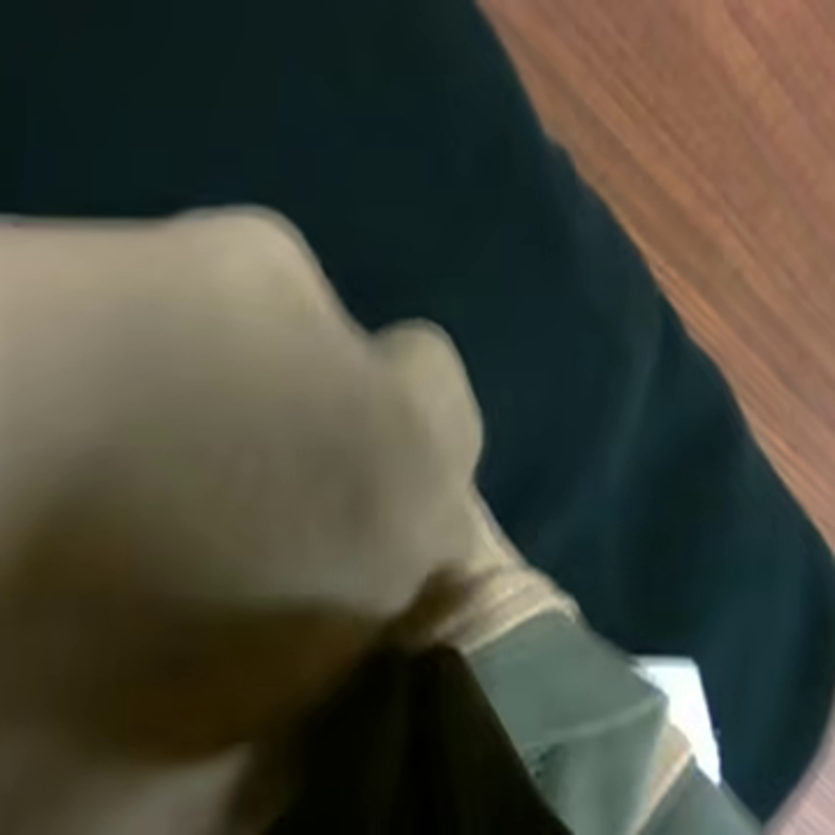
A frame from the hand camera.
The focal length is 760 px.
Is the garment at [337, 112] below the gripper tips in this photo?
No.

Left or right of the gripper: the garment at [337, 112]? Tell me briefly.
Measured against the claw, the garment at [337, 112] lies left.

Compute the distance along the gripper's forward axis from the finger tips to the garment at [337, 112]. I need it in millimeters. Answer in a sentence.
The forward offset of the garment at [337, 112] from the gripper's fingertips along the tool axis is 83 millimeters.

